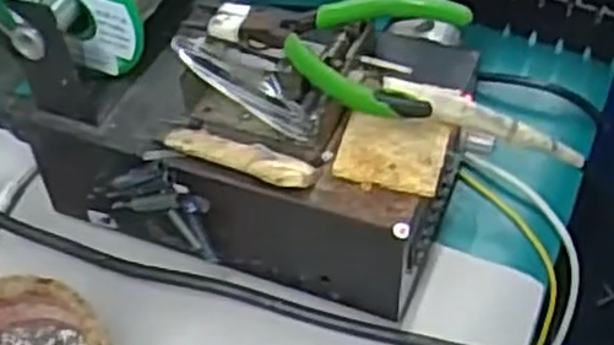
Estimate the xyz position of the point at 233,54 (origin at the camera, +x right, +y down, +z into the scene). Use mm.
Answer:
(-32, -51, 376)

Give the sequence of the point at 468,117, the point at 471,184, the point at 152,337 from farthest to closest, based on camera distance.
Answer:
the point at 471,184
the point at 152,337
the point at 468,117

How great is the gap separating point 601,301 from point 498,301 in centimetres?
72.6

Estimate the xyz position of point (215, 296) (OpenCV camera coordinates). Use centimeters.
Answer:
(-4.2, 5.7, 39.8)

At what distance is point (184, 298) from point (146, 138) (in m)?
0.079

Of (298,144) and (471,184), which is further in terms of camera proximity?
(471,184)

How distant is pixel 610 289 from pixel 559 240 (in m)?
0.709

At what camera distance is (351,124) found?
0.359 metres

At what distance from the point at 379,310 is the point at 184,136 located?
0.111 meters

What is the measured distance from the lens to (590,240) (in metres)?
1.093

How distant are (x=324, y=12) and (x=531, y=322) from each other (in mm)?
168

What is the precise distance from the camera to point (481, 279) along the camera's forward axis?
0.404 meters

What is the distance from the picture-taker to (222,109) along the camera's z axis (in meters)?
0.373

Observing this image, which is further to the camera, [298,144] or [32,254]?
[32,254]

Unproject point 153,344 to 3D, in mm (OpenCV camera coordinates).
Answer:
(-69, 77, 388)

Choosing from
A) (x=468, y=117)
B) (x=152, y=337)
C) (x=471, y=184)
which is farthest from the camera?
(x=471, y=184)

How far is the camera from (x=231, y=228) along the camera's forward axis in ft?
1.255

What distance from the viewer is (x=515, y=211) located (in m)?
0.423

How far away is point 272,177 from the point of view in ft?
1.120

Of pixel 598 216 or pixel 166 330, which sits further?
pixel 598 216

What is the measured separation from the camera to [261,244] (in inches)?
15.04

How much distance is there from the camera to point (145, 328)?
0.393 m

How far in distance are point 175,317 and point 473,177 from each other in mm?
162
